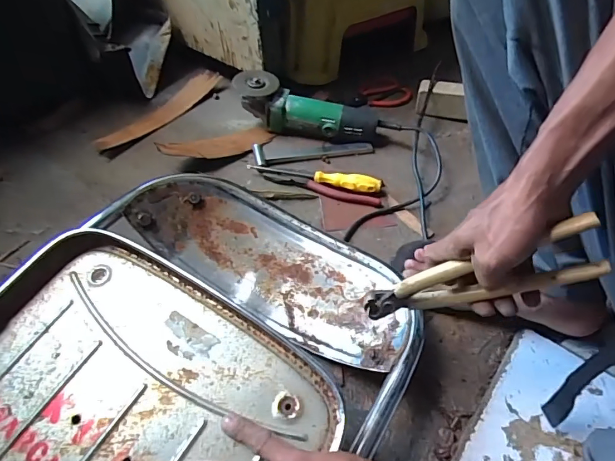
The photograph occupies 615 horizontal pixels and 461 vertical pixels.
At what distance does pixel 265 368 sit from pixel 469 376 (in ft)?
0.852

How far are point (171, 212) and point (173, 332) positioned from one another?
202 mm

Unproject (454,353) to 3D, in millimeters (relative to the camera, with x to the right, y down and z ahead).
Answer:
(185, 154, 533)

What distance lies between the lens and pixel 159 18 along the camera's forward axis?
2.826ft

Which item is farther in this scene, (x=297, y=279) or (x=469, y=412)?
(x=297, y=279)

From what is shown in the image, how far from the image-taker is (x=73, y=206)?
0.660m

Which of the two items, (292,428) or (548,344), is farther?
(548,344)

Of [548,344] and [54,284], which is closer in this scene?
[54,284]

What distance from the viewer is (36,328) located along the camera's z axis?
17.33 inches

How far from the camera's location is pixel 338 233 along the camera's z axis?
2.095 feet

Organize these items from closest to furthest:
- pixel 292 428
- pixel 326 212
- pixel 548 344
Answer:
1. pixel 292 428
2. pixel 548 344
3. pixel 326 212

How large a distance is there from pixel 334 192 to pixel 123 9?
1.915 feet

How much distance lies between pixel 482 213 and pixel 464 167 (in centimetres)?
42.3

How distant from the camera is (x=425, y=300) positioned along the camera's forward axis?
430mm

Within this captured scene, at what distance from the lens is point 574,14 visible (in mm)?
337

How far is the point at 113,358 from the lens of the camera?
0.425 meters

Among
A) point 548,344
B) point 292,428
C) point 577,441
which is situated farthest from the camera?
point 548,344

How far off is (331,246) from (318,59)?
0.456 metres

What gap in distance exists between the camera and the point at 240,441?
375 millimetres

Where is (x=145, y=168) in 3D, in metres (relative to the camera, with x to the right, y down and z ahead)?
(-0.281, -0.106, 0.734)

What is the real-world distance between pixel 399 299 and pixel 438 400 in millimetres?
161

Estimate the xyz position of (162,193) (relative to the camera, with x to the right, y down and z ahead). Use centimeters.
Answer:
(-19.9, -5.1, 58.4)

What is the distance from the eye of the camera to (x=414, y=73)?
1.032m
